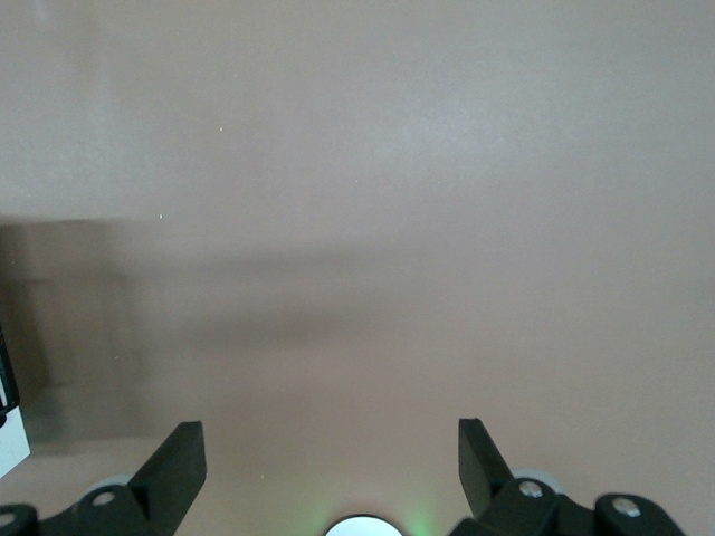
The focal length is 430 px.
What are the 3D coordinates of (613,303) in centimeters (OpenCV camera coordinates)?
(36.5, 4.8, 61.7)

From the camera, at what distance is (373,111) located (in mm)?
582

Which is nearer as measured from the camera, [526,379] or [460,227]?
[460,227]

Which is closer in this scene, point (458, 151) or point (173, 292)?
point (458, 151)

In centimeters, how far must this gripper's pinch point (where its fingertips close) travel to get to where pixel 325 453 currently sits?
57.4

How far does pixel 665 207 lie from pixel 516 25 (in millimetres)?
318

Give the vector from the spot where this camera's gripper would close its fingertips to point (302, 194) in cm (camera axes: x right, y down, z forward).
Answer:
(-7.1, -16.5, 44.5)

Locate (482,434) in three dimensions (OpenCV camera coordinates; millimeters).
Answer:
(38, 51, 134)

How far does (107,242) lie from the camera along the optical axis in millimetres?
635

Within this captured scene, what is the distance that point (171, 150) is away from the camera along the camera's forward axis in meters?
0.605

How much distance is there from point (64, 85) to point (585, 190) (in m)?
0.736

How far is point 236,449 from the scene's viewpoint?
692 millimetres

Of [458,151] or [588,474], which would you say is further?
[588,474]

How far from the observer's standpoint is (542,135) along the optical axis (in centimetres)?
57.8

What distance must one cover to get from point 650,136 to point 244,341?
63.8 cm

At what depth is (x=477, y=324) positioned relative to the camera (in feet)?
2.077

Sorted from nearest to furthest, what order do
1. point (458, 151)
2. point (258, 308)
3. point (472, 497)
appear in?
point (472, 497)
point (458, 151)
point (258, 308)

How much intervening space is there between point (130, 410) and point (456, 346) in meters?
0.525

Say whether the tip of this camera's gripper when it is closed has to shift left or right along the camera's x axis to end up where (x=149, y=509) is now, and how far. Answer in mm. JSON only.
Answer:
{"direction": "left", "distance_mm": 45}

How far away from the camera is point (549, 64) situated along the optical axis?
1.840ft

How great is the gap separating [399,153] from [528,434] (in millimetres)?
469

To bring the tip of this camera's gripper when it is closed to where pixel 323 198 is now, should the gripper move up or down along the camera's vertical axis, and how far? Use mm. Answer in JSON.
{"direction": "up", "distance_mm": 160}

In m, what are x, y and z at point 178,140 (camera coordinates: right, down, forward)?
(-0.255, -0.182, 0.602)

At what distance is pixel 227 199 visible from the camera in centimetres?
61.5

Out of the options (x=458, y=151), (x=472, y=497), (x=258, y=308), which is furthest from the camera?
(x=258, y=308)

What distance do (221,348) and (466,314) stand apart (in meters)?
0.372

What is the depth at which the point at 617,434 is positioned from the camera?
656 millimetres
